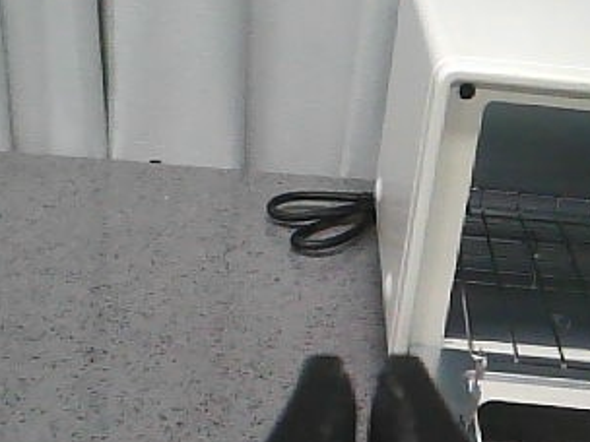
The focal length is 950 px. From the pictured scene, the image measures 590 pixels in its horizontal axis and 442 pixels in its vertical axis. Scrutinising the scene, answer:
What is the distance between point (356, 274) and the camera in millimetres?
641

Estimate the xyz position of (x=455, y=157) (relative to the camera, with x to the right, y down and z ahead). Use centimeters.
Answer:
(7.5, -3.0, 44.5)

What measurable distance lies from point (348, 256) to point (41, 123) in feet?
0.887

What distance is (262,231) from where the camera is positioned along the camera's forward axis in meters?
0.682

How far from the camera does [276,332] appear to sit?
58.0cm

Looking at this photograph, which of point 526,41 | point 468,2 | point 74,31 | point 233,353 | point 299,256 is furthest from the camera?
point 74,31

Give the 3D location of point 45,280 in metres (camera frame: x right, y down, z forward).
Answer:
(-0.153, 0.036, 0.611)

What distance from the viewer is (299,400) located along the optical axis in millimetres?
100

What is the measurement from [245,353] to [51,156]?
284 millimetres

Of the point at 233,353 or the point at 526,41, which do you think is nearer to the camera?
the point at 526,41

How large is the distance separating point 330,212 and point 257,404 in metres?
0.202

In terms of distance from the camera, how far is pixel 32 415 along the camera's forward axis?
0.507 meters

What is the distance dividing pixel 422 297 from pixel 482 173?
169 mm

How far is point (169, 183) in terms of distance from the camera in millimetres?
734

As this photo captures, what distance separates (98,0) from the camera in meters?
0.711

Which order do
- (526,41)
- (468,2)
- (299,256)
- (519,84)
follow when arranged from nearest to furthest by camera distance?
(519,84), (526,41), (468,2), (299,256)

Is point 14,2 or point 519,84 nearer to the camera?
point 519,84

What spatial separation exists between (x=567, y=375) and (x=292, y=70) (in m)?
0.346

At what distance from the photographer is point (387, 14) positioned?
0.691 metres

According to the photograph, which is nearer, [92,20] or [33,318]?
[33,318]

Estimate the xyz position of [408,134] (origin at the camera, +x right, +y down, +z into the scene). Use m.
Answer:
(0.060, -0.045, 0.499)

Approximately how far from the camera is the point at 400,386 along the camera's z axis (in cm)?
10.3

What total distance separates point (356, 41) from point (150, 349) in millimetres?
294
